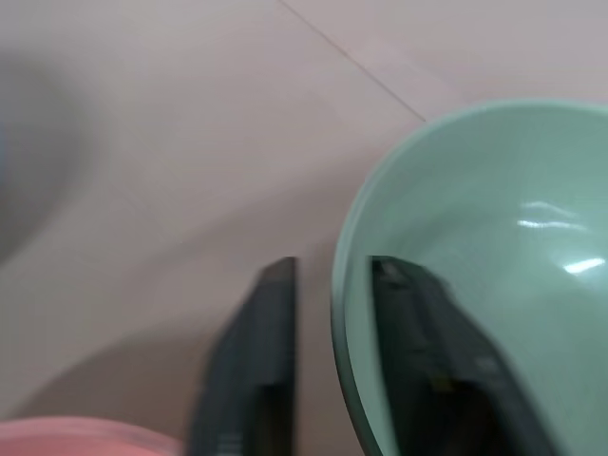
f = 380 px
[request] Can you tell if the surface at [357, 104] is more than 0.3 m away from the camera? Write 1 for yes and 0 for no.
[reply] 0
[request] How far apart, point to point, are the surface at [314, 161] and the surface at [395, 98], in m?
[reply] 0.063
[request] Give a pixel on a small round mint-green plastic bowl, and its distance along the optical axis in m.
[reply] [475, 275], 0.133 m
